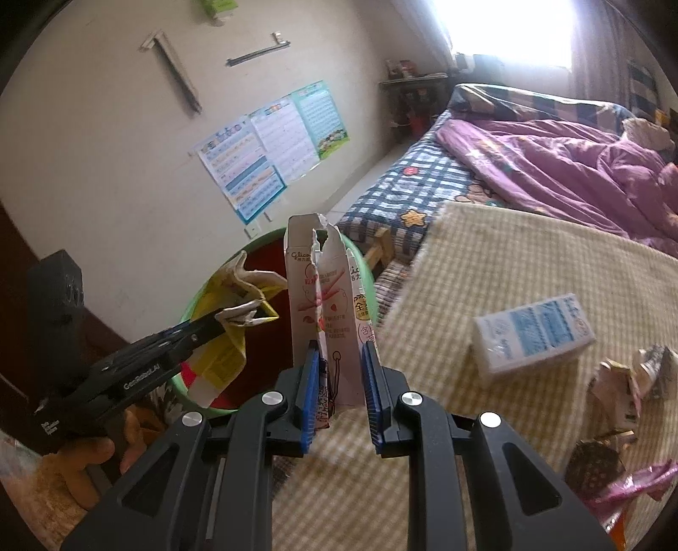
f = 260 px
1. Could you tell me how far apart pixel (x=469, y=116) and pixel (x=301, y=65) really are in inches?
46.6in
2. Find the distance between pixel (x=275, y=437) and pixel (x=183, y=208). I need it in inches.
55.5in
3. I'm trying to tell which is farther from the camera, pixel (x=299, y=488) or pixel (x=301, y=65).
pixel (x=301, y=65)
